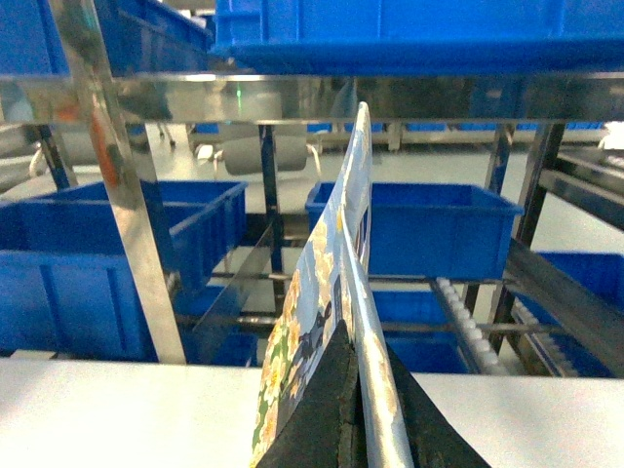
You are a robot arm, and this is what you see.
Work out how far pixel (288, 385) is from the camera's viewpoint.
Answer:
Roughly 16.3 cm from the viewpoint.
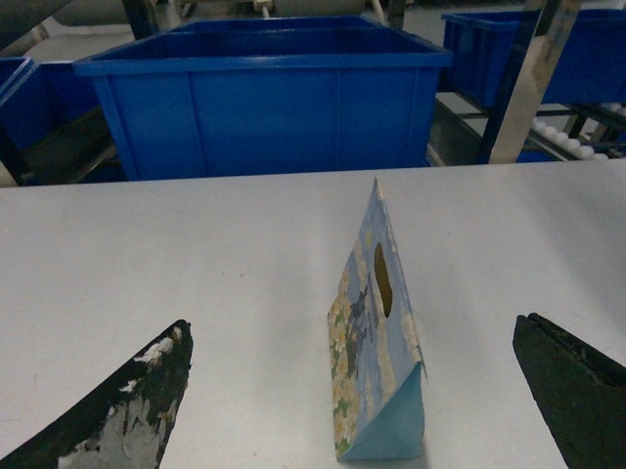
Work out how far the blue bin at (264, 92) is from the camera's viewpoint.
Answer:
Roughly 49.9 cm from the viewpoint.
